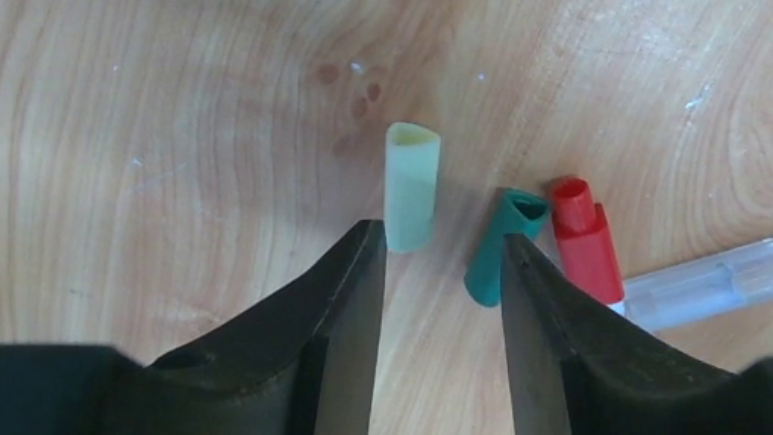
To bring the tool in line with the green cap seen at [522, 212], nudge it right.
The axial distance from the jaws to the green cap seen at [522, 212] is 0.011 m.
